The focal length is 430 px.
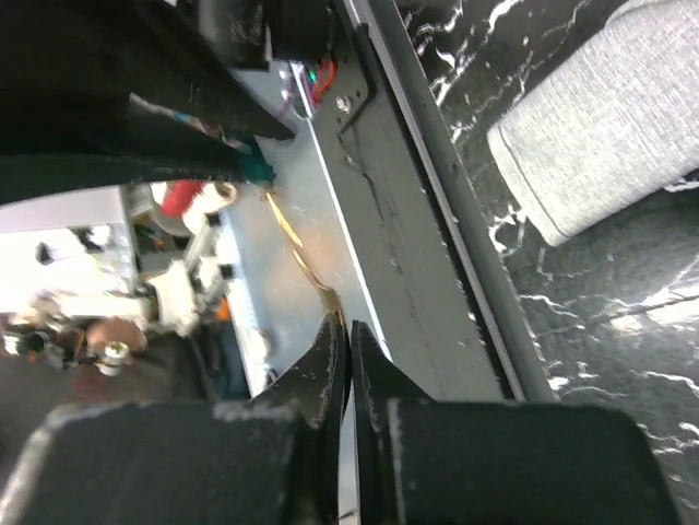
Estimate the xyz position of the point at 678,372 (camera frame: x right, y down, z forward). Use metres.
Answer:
(0.175, 0.057, 0.227)

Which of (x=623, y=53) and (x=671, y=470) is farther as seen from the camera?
(x=671, y=470)

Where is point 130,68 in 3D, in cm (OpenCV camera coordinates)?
(-8.1, -7.2, 15.3)

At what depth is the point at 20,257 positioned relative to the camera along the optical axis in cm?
248.2

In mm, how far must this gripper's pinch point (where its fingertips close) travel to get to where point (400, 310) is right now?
263

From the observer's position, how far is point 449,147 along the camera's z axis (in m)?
0.340

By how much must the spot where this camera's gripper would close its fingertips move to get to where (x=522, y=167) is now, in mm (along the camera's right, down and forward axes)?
(101, -78, 101)

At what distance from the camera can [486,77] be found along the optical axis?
298 millimetres

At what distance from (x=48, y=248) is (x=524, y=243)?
9.770 feet

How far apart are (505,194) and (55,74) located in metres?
0.261

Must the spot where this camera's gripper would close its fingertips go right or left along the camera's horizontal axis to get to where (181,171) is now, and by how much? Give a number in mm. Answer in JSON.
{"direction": "left", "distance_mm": 69}

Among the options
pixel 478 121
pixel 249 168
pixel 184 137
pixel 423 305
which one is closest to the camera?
pixel 184 137

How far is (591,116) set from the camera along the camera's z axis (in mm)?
222

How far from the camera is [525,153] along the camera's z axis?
0.813 feet

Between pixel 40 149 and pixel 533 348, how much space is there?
296 mm

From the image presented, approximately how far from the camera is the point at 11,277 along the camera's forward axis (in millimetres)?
2429

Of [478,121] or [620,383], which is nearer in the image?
[620,383]

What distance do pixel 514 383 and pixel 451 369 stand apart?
59 mm

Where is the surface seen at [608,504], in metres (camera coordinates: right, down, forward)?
(0.017, 0.016, 0.029)

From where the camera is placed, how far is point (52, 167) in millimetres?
145

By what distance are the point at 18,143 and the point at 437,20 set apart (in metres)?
0.297

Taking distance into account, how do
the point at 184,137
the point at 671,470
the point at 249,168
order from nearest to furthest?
the point at 184,137 → the point at 249,168 → the point at 671,470

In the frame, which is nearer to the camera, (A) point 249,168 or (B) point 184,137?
(B) point 184,137

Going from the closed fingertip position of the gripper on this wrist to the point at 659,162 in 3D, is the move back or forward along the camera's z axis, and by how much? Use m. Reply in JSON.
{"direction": "forward", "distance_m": 0.051}

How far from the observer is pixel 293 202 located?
55.9 centimetres

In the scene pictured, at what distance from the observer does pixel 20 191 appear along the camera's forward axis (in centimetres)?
14.3
